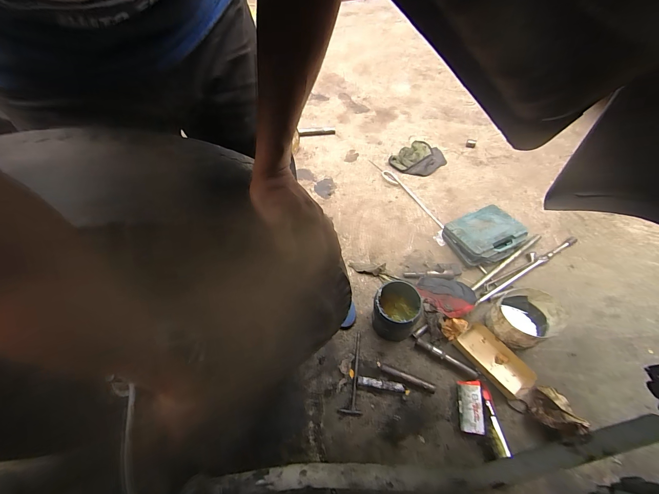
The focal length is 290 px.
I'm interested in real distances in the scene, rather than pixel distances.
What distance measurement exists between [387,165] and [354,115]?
0.38 metres

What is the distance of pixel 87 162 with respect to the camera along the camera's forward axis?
0.962ft

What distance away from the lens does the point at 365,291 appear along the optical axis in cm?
102.3

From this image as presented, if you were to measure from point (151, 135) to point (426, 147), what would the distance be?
1.18 meters

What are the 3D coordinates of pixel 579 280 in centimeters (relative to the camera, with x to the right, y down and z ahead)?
(88.8, 11.9, 103.1)

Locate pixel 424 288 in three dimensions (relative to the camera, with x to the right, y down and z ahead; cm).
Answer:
(31.4, 13.7, 96.4)

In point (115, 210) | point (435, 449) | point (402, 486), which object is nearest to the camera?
point (115, 210)

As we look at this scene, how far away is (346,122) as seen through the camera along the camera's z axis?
1.47 m

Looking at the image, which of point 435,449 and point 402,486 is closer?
point 402,486

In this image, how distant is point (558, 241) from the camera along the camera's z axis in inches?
41.72

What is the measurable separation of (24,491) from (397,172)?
1.29m

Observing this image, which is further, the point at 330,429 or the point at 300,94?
the point at 330,429

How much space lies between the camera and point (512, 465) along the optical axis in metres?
0.39

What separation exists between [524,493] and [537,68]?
943 mm

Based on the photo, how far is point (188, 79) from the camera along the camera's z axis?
0.38 meters

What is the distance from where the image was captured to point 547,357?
849mm

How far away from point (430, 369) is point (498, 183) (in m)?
0.86

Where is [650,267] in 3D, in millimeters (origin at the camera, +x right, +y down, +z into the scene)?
(1124, 73, 1017)

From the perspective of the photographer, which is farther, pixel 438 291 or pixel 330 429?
pixel 438 291

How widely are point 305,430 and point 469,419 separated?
446mm

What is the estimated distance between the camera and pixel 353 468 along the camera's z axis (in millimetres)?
424

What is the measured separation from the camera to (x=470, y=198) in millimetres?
1176

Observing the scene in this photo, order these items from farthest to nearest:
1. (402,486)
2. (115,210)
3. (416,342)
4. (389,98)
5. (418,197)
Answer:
(389,98) → (418,197) → (416,342) → (402,486) → (115,210)
